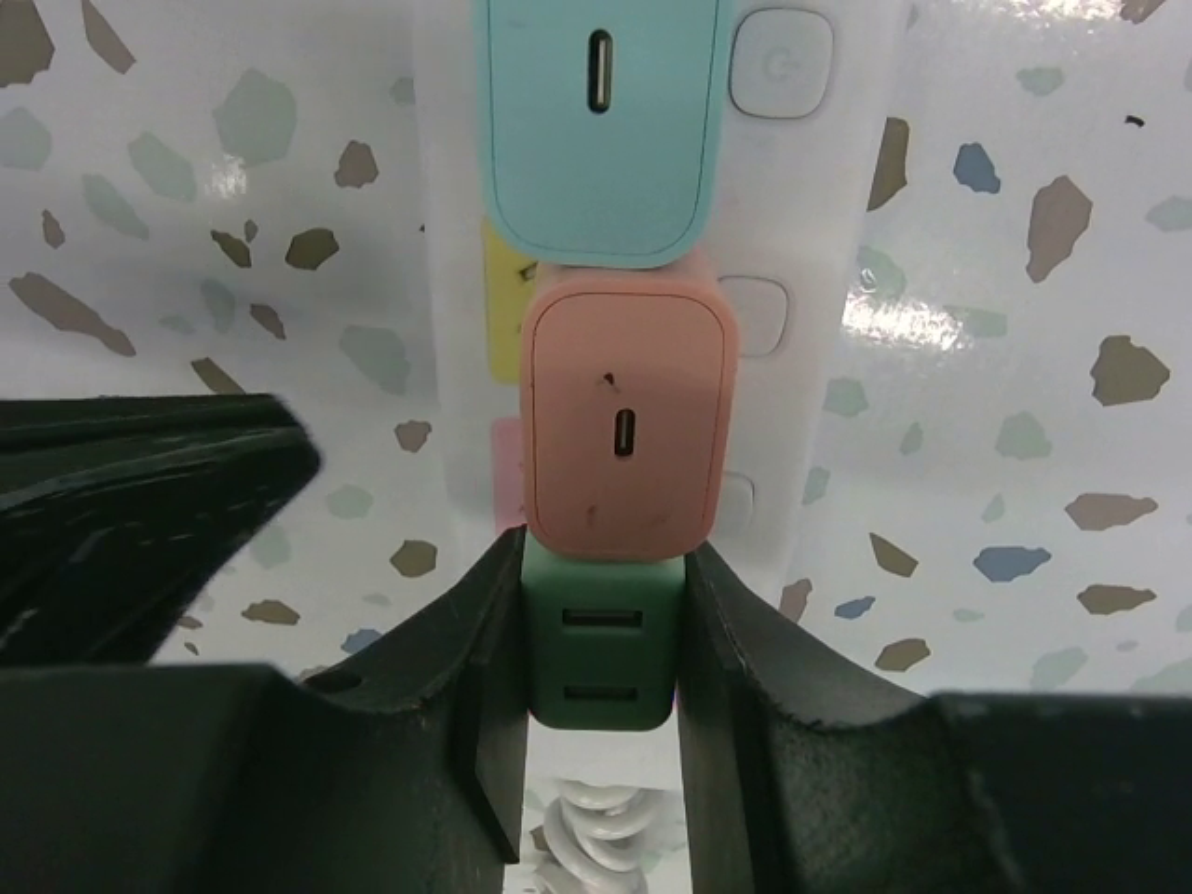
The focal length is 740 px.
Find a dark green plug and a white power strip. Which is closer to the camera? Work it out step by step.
Dark green plug: at (598, 654), depth: about 11.1 cm
White power strip: at (820, 224), depth: about 14.6 cm
Comparison: 11.1 < 14.6
Closer to the camera: dark green plug
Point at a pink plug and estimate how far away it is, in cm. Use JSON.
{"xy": [624, 419], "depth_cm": 9.6}
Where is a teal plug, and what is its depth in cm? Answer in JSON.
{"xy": [602, 110], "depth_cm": 8.2}
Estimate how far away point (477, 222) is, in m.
0.136
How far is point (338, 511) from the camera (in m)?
0.206
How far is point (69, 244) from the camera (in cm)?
17.2
